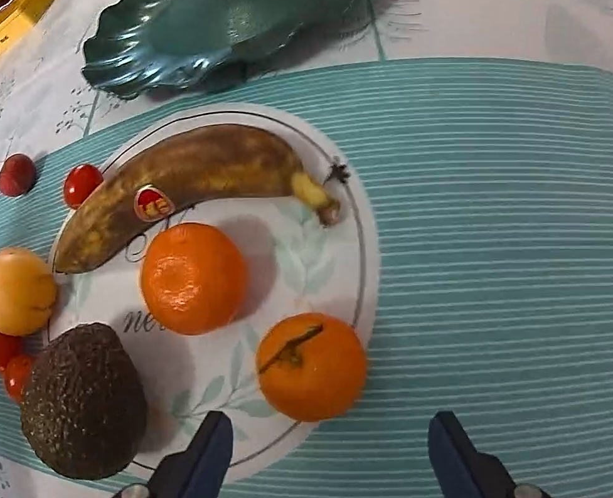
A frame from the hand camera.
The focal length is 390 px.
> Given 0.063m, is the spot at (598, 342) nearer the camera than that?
no
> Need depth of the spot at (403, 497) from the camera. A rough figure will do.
~0.13m
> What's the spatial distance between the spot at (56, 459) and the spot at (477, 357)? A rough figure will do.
~0.18m
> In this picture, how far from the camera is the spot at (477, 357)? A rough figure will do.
~0.14m
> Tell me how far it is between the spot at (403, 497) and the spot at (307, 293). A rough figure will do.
~0.09m
